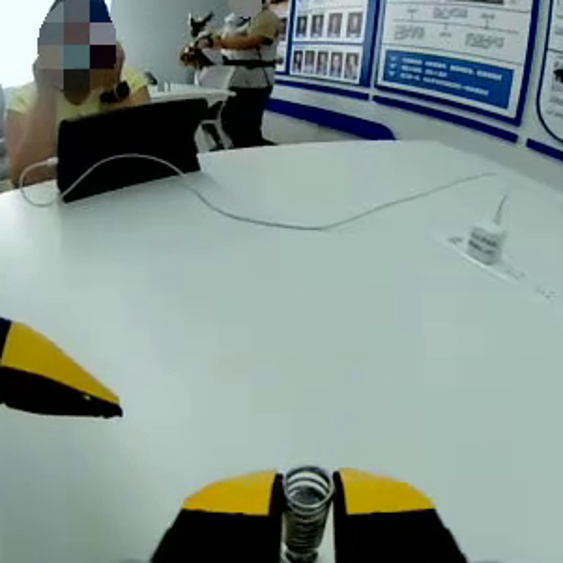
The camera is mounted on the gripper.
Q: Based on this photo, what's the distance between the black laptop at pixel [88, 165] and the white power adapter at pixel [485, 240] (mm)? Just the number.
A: 515
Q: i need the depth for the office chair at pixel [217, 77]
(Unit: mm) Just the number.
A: 2150
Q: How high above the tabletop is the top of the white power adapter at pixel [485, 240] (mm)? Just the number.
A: 40
